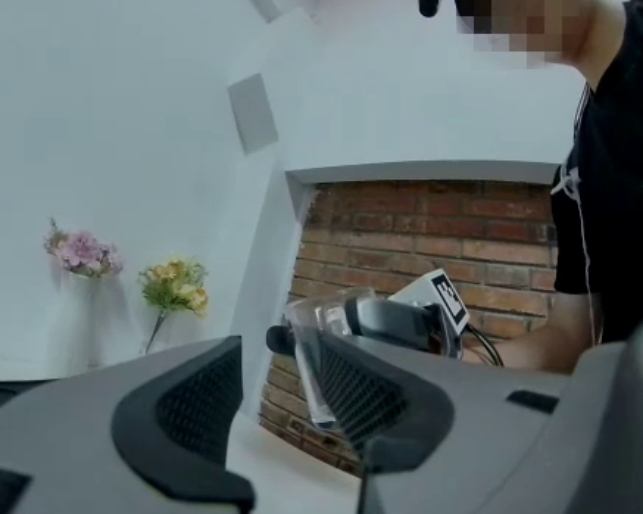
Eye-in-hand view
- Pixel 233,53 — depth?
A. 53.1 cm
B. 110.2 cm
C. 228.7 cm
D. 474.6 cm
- A. 53.1 cm
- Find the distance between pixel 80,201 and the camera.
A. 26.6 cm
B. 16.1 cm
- A. 26.6 cm
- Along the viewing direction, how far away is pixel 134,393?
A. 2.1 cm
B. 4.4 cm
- B. 4.4 cm
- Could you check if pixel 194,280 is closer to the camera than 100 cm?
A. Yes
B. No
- A. Yes
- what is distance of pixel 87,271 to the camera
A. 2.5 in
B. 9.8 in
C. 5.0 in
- B. 9.8 in
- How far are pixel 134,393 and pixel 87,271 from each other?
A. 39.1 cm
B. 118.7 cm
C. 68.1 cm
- A. 39.1 cm
